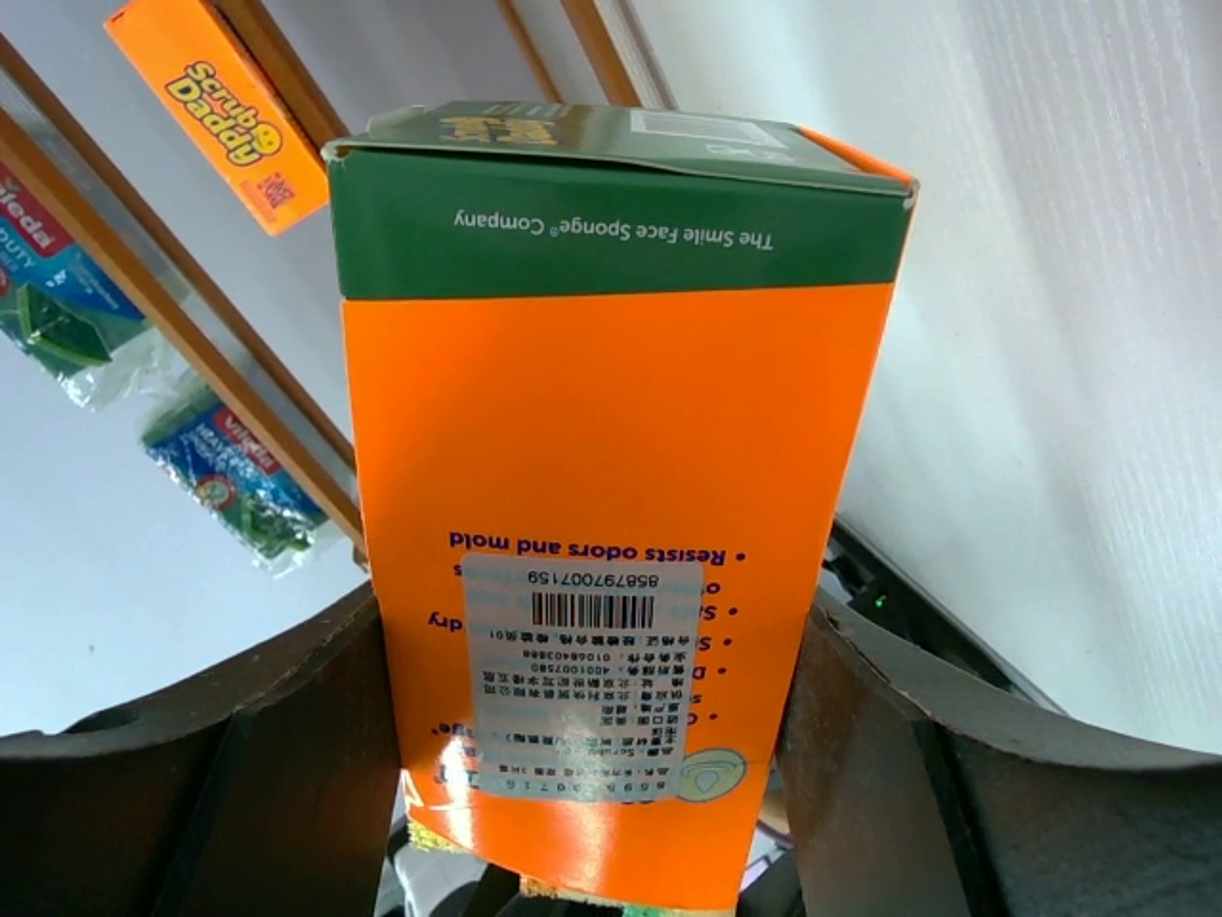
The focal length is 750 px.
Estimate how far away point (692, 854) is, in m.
0.131
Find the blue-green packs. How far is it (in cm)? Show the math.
Position in the image: (231, 488)
Edges: (164, 406), (307, 550)
Apparent size = sqrt((307 - 164)^2 + (550 - 406)^2) = 203 px
Physical size: about 12.6 cm
Depth = focal length * physical size / apparent size = 750 * 12.6 / 203 = 46.6 cm
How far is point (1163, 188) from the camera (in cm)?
13.8
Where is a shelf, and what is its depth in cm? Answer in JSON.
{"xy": [289, 79], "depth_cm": 34.6}
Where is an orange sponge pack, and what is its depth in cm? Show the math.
Position in the image: (611, 480)
Edges: (354, 430), (823, 548)
Apparent size = sqrt((823 - 354)^2 + (548 - 430)^2) = 484 px
Physical size: about 6.3 cm
Depth = focal length * physical size / apparent size = 750 * 6.3 / 484 = 9.8 cm
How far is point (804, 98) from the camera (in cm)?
24.1
